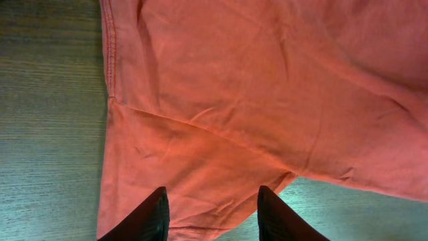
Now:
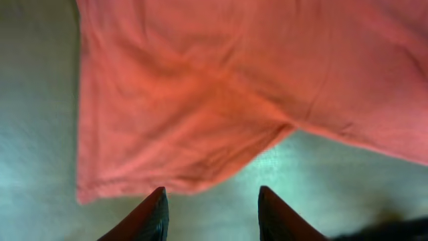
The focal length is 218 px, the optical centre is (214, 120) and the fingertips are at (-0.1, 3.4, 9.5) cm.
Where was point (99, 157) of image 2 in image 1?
[118, 210]
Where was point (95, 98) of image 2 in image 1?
[116, 159]
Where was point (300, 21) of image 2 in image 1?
[290, 83]
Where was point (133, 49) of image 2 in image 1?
[149, 117]
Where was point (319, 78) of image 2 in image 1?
[314, 130]
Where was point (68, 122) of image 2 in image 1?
[94, 183]
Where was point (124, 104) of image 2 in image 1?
[141, 163]
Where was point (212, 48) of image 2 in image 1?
[215, 112]
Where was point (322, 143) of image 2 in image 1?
[325, 189]
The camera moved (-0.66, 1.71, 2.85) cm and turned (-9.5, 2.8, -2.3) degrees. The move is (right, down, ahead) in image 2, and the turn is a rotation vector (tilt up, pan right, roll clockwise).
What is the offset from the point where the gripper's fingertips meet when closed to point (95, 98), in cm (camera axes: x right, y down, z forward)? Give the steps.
In image 1: (116, 159)
Lens distortion: small
With the camera's turn undone = (116, 159) rotated by (9.5, -2.8, 2.3) degrees = (104, 119)
Shift in y = 119 - 98 = 21 px
Pixels from centre = 119 - 120 = -1 px
Depth = (focal length * move down - pixels from centre * move ahead) / shift = (218 * 1.71 - (-1) * 2.85) / 21 = (372.78 - (-2.85)) / 21 = 375.63 / 21 = 17.9 cm
Right of the camera = (x - centre x) * depth / focal length = (95 - 214) * 17.9 / 218 = -9.8 cm
Down from the camera = (y - centre y) * depth / focal length = (98 - 120) * 17.9 / 218 = -1.8 cm
Offset = (right, down, depth) - fingertips = (-9.8, -1.8, 17.9) - (-0.1, 3.4, 9.5) = (-9.7, -5.2, 8.4) cm
Would the fingertips close on that exact spot? no
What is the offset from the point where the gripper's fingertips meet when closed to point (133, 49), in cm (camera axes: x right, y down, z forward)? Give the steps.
In image 1: (149, 117)
Lens distortion: small
With the camera's turn undone = (149, 117) rotated by (9.5, -2.8, 2.3) degrees = (137, 77)
Shift in y = 77 - 49 = 28 px
Pixels from centre = 77 - 120 = -43 px
Depth = (focal length * move down - pixels from centre * move ahead) / shift = (218 * 1.71 - (-43) * 2.85) / 28 = (372.78 - (-122.55)) / 28 = 495.33 / 28 = 17.7 cm
Right of the camera: about -6.7 cm
Down from the camera: about -5.9 cm
Offset = (right, down, depth) - fingertips = (-6.7, -5.9, 17.7) - (-0.1, 3.4, 9.5) = (-6.6, -9.3, 8.2) cm
Would the fingertips close on that exact spot? no
